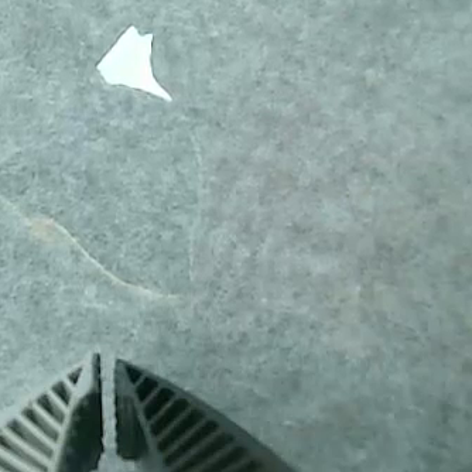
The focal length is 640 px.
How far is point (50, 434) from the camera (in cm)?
10.6
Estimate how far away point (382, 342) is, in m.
0.145
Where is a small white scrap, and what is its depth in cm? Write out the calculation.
Pixel: (132, 64)
Edges: (132, 88), (148, 32)
Apparent size = sqrt((148 - 132)**2 + (88 - 32)**2) = 58 px
True size ~ 1.6 cm
Depth = focal length * true size / apparent size = 640 * 1.6 / 58 = 17.7 cm
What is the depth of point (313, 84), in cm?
16.0
